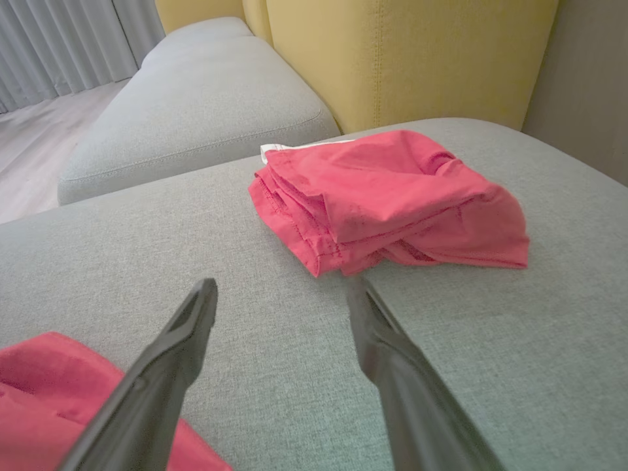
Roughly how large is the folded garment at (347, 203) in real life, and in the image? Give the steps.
Physical size ≈ 16.7 cm
Opposite edges: (255, 207), (514, 197)
Size in the image = √((514 - 255)² + (207 - 197)²) = 259 px
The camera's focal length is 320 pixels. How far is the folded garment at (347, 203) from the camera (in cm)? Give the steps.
Distance from the camera = focal length × physical size / size in the image = 320 × 16.7 / 259 = 20.6 cm
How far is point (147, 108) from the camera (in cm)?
70.2
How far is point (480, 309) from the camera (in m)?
0.189
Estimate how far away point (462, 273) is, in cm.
21.0
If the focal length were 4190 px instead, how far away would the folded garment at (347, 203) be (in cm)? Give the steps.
Distance from the camera = focal length × physical size / size in the image = 4190 × 16.7 / 259 = 270.2 cm
